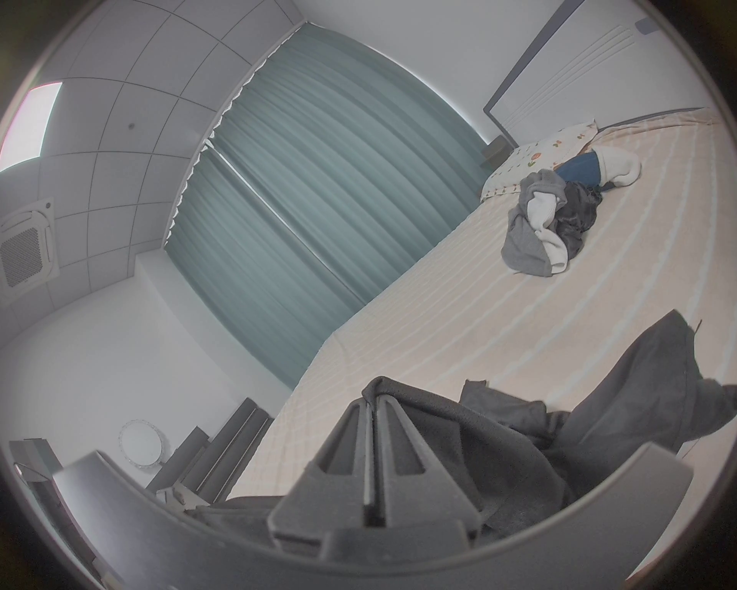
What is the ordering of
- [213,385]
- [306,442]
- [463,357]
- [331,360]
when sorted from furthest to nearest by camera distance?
[213,385], [331,360], [306,442], [463,357]

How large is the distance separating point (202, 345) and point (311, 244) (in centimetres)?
177.4

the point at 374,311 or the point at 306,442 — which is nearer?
the point at 306,442

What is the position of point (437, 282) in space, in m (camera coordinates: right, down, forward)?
(0.268, -0.050, 0.736)

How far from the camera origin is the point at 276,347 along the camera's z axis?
220.8cm

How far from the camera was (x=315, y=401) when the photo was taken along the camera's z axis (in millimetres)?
717

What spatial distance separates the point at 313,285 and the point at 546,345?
5.954 ft

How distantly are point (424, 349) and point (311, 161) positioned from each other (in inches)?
67.80

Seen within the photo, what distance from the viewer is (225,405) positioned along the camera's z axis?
71.98 inches

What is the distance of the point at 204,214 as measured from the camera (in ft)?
5.798

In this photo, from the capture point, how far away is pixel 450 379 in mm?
325

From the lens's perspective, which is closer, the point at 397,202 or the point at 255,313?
the point at 397,202

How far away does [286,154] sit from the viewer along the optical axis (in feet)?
4.775

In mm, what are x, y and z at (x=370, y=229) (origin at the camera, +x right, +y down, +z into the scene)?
(22, -550, 1597)

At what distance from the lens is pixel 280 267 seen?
1.843 m

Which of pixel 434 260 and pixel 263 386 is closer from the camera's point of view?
pixel 434 260

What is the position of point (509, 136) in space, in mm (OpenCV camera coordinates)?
(909, -1019, 890)

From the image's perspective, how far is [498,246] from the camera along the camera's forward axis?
1.786 ft

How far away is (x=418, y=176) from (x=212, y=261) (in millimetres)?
2352

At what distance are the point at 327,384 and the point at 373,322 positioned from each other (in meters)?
0.374

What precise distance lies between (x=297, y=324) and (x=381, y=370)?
1.692 m

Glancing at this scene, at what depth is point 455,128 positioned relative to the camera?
120.4 cm

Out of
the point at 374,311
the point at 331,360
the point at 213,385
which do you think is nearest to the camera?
the point at 331,360
